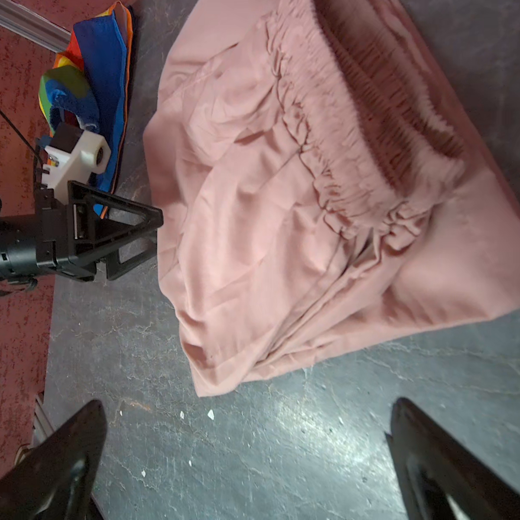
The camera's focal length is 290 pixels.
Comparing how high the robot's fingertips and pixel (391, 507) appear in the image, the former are higher.
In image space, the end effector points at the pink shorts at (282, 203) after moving up.
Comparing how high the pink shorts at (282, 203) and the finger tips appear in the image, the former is higher.
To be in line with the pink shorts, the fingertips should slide 2.9 cm to the right.
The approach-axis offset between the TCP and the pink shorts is 13.1 cm.
